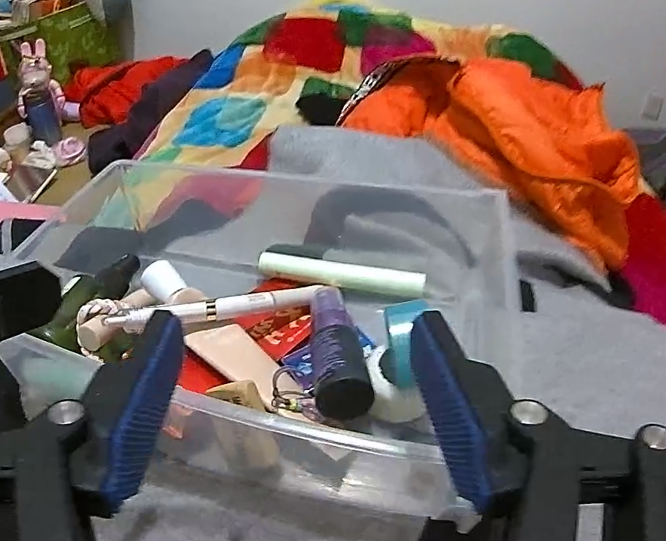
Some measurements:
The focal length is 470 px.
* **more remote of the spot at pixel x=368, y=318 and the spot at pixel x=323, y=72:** spot at pixel x=323, y=72
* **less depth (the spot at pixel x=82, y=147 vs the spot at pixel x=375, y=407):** spot at pixel x=375, y=407
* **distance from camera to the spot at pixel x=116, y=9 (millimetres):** 1450
